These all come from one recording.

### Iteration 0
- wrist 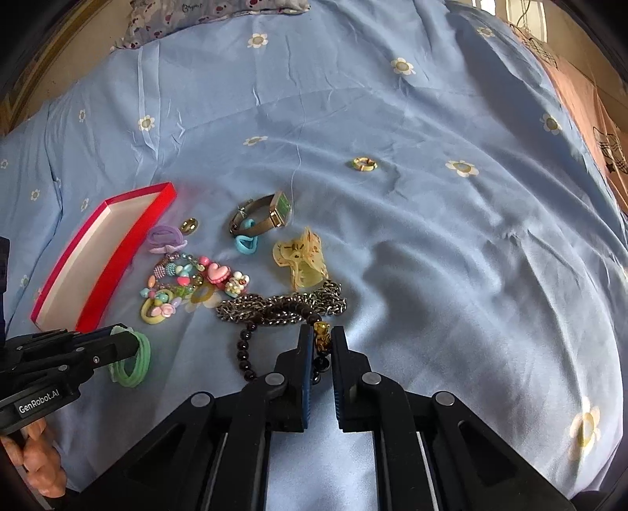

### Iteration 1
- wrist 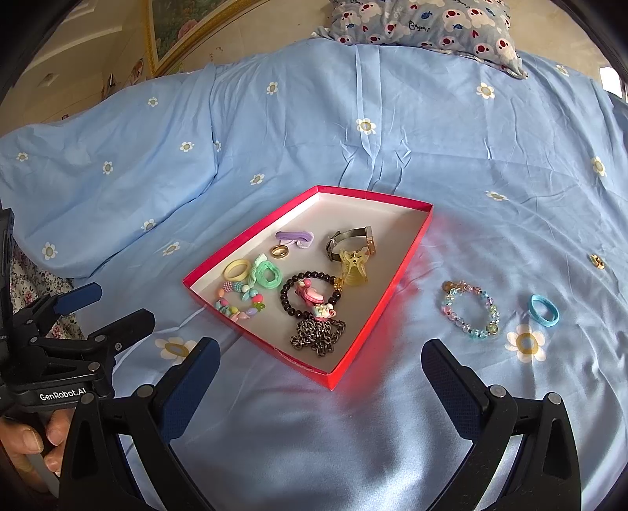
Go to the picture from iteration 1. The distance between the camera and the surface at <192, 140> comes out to 26.9 inches.
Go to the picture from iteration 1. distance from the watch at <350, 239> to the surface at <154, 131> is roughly 32.3 inches
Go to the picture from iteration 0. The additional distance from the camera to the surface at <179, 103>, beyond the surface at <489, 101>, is 2.8 inches.
